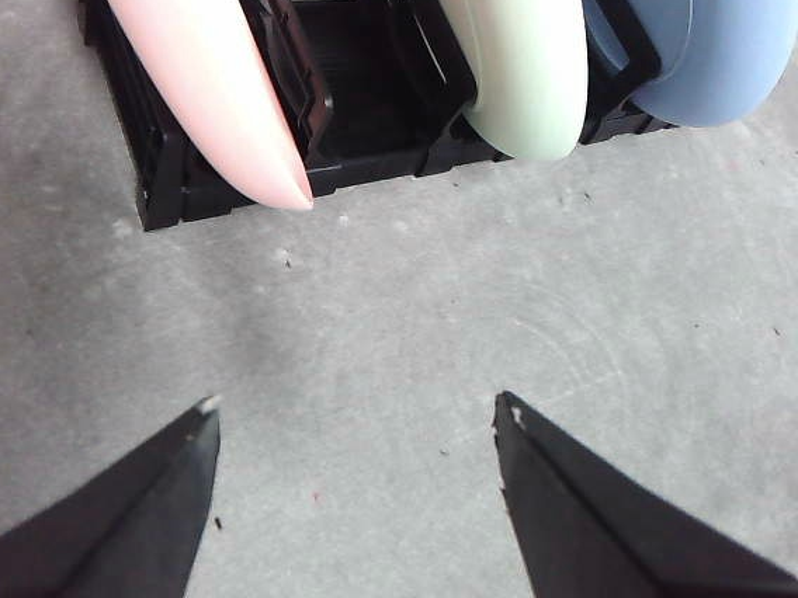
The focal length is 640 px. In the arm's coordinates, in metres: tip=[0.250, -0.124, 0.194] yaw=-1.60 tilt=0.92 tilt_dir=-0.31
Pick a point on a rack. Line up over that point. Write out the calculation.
Rack: pixel (349, 77)
Spot straight below the gripper: (221, 527)
Error right in the picture ≈ 0.045 m
Error up in the picture ≈ 0.243 m
Picture right, in the arm's axes = (cos(yaw), sin(yaw)) = (cos(-1.60), sin(-1.60)) = (-0.029, -1.000)
Picture up, in the arm's axes = (-sin(yaw), cos(yaw)) = (1.000, -0.029)
Move = error right × picture right + error up × picture up = 0.045 × (-0.029, -1.000) + 0.243 × (1.000, -0.029) = (0.242, -0.052) m
New position = tip + move = (0.250, -0.124) + (0.242, -0.052) = (0.492, -0.176) m
Distance to move = √(0.242² + (-0.052)²) = 0.248 m
Lined up to begin with (within 0.02 m)? 0.248 ≥ 0.02, so no
